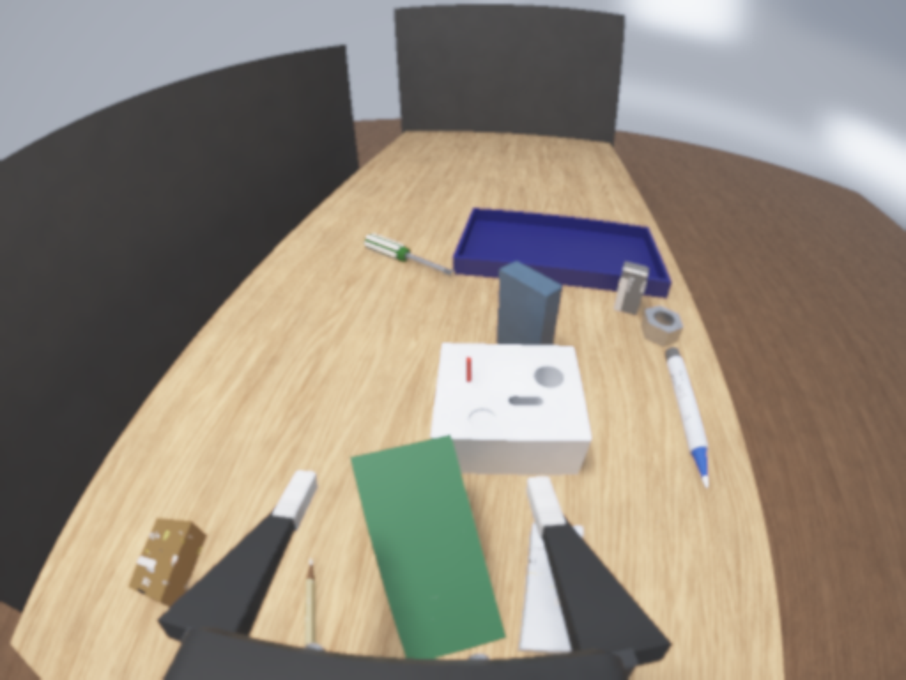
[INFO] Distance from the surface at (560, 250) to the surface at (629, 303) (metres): 0.136 m
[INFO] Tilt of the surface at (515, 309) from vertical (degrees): 0 degrees
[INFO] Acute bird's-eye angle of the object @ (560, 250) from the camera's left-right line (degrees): 11 degrees
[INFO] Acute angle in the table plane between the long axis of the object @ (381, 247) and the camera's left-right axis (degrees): 39 degrees
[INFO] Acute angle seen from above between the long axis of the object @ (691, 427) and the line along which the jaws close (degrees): 81 degrees
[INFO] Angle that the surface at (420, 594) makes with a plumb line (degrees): 59 degrees
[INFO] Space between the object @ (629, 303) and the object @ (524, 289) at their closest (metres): 0.114 m
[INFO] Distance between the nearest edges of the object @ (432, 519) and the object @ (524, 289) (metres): 0.134 m
